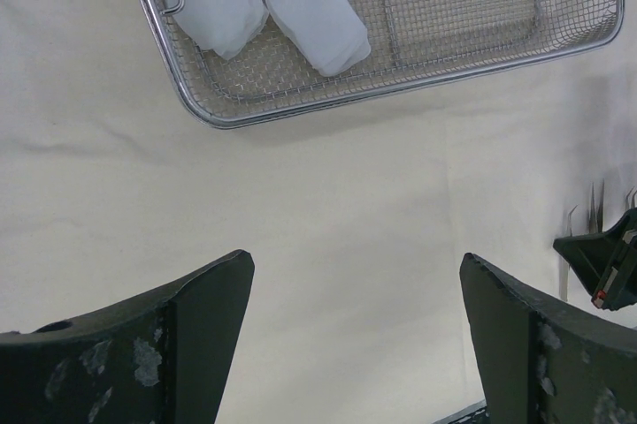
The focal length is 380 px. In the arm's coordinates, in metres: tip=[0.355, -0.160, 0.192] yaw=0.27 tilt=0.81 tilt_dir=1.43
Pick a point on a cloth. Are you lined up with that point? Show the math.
Cloth: at (372, 187)
Where the gripper would land if lowered vertically: (279, 202)
Error right in the picture ≈ 0.081 m
Error up in the picture ≈ 0.011 m
Picture right, in the arm's axes = (cos(yaw), sin(yaw)) = (cos(0.27), sin(0.27)) = (0.964, 0.267)
Picture up, in the arm's axes = (-sin(yaw), cos(yaw)) = (-0.267, 0.964)
Move = error right × picture right + error up × picture up = 0.081 × (0.964, 0.267) + 0.011 × (-0.267, 0.964) = (0.075, 0.032) m
Target = tip + move = (0.355, -0.160) + (0.075, 0.032) = (0.430, -0.128) m
Distance to move = √(0.075² + 0.032²) = 0.082 m
Lined up (within 0.02 m)? 0.082 ≥ 0.02, so no
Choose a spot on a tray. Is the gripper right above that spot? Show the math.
Tray: at (441, 40)
Where the gripper would land if lowered vertically: (279, 202)
Error right in the picture ≈ 0.140 m
Error up in the picture ≈ 0.139 m
Picture right, in the arm's axes = (cos(yaw), sin(yaw)) = (cos(0.27), sin(0.27)) = (0.964, 0.267)
Picture up, in the arm's axes = (-sin(yaw), cos(yaw)) = (-0.267, 0.964)
Move = error right × picture right + error up × picture up = 0.140 × (0.964, 0.267) + 0.139 × (-0.267, 0.964) = (0.098, 0.171) m
Target = tip + move = (0.355, -0.160) + (0.098, 0.171) = (0.453, 0.011) m
Distance to move = √(0.098² + 0.171²) = 0.197 m
Lined up (within 0.02 m)? 0.197 ≥ 0.02, so no
